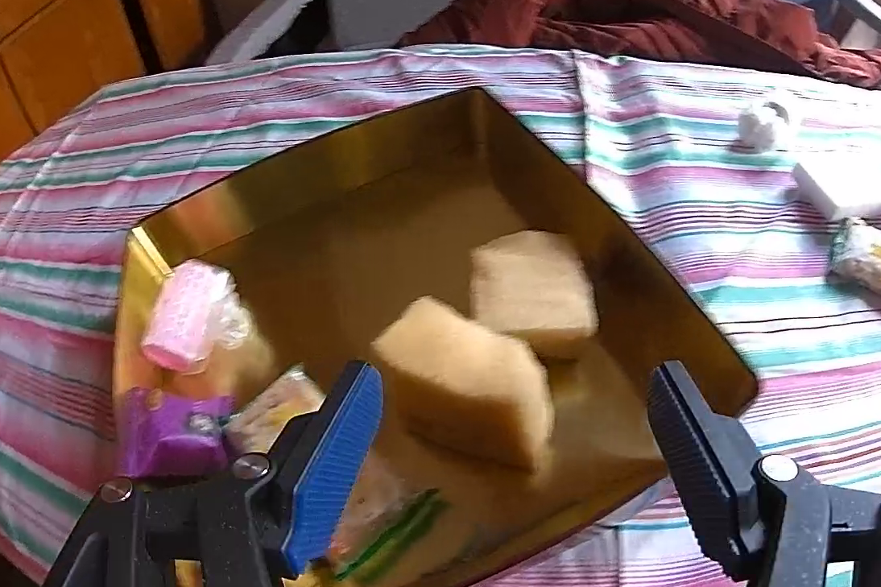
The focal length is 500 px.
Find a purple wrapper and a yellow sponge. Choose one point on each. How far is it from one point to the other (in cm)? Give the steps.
Purple wrapper: at (168, 433), depth: about 17.8 cm
Yellow sponge: at (531, 288), depth: about 23.7 cm
Offset across the image: about 18.3 cm
Depth offset = 23.7 - 17.8 = 5.9 cm
Straight-line distance = sqrt(offset across the image^2 + depth offset^2) = sqrt(18.3^2 + 5.9^2) = 19.2 cm
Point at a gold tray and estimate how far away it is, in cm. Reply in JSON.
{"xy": [338, 229], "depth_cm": 32.3}
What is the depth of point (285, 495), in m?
0.07
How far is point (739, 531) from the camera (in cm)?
6.4
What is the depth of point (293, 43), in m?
0.99
